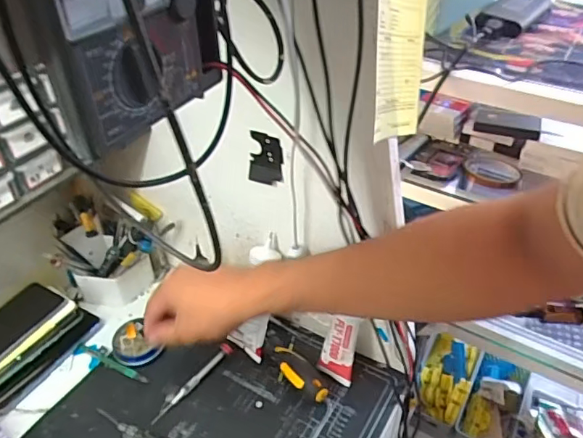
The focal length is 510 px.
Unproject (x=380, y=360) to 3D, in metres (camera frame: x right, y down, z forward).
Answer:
(0.108, 0.172, 0.623)

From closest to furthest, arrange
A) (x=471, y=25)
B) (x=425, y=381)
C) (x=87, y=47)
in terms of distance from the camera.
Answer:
1. (x=87, y=47)
2. (x=471, y=25)
3. (x=425, y=381)

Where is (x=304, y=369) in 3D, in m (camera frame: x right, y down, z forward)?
(0.014, 0.172, 0.583)

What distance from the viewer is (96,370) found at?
2.012 feet

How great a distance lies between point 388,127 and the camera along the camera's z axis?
43.3 centimetres

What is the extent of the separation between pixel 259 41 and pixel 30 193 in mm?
272

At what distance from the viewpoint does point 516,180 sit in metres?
0.766

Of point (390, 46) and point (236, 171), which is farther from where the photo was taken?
point (236, 171)

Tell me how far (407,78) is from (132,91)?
24.5cm

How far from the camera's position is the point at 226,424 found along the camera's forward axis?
1.866 ft

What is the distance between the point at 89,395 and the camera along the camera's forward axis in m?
0.590

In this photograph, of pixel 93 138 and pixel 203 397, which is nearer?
pixel 93 138

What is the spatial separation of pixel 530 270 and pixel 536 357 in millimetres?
570

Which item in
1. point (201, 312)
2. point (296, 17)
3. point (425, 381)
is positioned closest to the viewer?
point (296, 17)

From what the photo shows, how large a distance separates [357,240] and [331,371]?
0.207 metres

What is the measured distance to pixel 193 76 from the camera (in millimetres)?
333

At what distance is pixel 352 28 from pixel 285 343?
39.0 centimetres

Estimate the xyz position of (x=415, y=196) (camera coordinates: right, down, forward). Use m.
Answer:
(0.181, -0.032, 0.750)

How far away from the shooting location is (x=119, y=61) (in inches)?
10.92

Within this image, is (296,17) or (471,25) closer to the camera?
(296,17)

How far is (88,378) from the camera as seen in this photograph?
0.605 metres

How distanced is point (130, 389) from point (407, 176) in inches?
18.62

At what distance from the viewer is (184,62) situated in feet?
1.058
